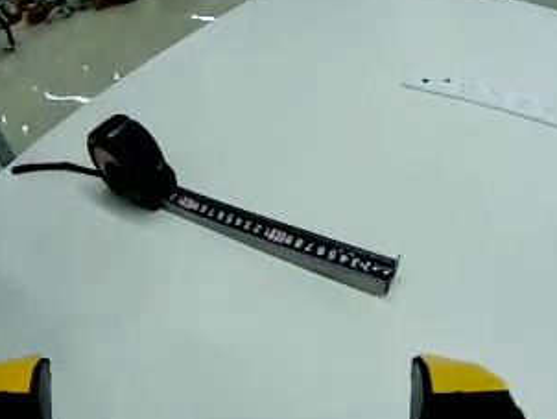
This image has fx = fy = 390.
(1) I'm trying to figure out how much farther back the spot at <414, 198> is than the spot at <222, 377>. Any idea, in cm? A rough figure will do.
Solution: 10 cm
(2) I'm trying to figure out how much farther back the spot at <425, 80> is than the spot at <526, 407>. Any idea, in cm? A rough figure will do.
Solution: 30 cm
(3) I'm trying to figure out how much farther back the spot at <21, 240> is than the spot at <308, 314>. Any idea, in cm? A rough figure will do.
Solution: 8 cm
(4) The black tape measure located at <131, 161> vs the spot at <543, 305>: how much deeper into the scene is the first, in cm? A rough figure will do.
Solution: 9 cm
